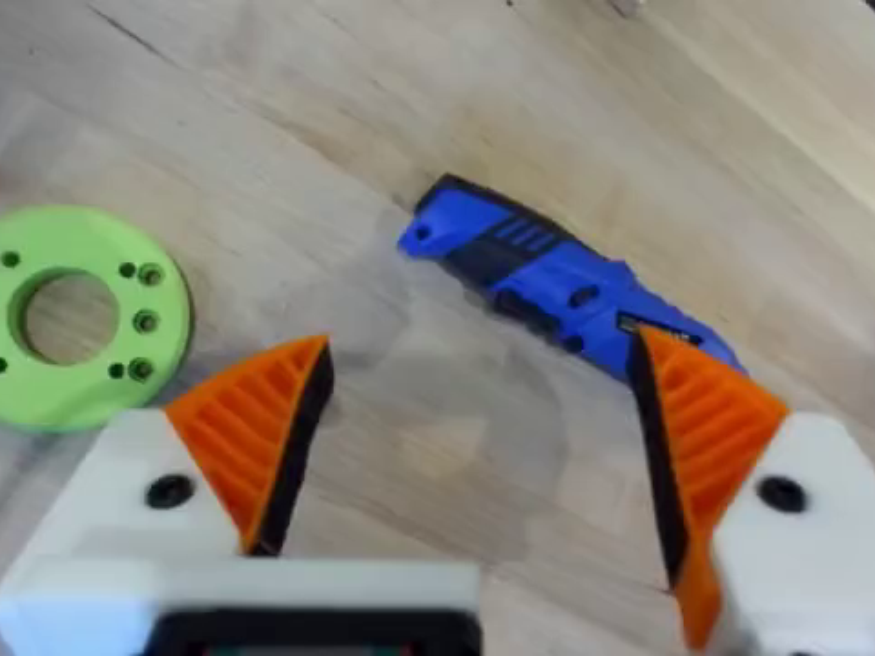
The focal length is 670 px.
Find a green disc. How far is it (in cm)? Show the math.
Location: (59, 314)
Endpoints: (59, 206), (59, 430)
Size in pixels = 430 − 206 = 224 px
True size ≈ 8.7 cm
Depth = focal length × true size ÷ size in pixels = 670 × 8.7 ÷ 224 = 26.0 cm
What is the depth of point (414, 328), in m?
0.330
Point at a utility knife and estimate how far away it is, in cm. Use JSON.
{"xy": [551, 283], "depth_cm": 29.8}
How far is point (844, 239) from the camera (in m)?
0.444
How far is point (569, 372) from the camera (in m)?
0.359
